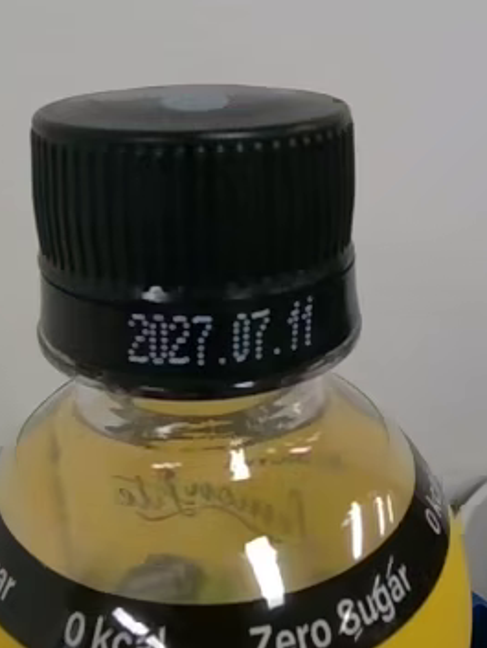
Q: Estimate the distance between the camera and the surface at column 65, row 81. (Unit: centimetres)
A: Estimated at 24.6cm.
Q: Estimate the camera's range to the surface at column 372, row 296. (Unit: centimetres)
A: Close to 31.6cm.
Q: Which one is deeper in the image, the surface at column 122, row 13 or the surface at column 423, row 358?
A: The surface at column 423, row 358 is further.
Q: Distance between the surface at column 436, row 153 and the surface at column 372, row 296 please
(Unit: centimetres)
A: My estimate is 6.7cm.
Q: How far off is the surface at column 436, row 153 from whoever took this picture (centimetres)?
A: It's 31.2cm away.
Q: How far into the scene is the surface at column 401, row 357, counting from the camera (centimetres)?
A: It's roughly 33.0cm from the lens.
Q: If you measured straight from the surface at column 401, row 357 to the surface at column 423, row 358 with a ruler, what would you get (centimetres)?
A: About 1.2cm.
